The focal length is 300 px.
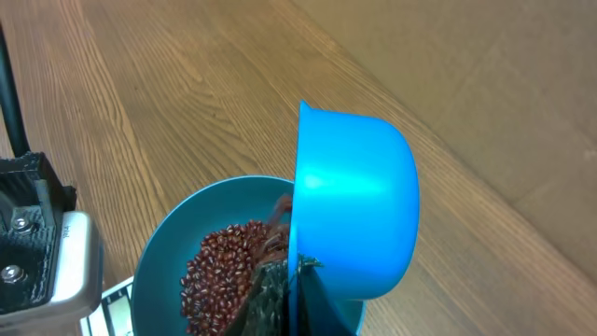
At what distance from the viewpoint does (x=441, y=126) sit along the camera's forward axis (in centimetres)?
44.0

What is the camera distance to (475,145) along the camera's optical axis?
40.6 centimetres

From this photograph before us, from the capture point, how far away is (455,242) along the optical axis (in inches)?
14.03

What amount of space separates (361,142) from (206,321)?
0.219m

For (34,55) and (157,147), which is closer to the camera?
(157,147)

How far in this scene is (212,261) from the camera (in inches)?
10.74

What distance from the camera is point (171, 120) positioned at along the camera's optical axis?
43.2 cm

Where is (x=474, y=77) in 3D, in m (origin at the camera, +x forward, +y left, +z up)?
(0.371, -0.221, 0.111)

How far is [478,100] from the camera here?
377 mm

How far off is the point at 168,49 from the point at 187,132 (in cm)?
19.6

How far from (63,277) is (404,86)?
47.1 cm

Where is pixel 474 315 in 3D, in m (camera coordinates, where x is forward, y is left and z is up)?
(0.312, -0.185, -0.154)

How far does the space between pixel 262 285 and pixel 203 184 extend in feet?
1.053

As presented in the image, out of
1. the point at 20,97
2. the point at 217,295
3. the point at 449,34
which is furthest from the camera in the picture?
the point at 20,97

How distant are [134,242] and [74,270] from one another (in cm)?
23.4

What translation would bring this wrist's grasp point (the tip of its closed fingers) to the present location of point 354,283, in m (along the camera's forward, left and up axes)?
(0.008, -0.020, -0.005)

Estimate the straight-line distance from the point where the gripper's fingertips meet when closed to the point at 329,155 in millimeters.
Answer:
41

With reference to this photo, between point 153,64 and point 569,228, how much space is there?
24.36 inches

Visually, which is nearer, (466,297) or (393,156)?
(393,156)

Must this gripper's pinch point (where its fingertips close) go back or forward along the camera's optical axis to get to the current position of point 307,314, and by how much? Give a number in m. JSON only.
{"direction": "back", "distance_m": 0.033}

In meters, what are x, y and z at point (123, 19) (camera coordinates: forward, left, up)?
(0.564, 0.324, 0.277)

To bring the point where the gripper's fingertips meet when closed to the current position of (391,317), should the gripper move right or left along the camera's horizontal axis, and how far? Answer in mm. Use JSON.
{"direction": "right", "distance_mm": 97}

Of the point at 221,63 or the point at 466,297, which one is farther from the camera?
the point at 221,63

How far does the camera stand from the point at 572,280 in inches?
13.40

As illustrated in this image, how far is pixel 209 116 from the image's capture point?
0.442 metres

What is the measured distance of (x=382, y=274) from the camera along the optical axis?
0.103 meters

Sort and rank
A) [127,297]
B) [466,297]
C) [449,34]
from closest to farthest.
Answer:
[127,297] < [466,297] < [449,34]
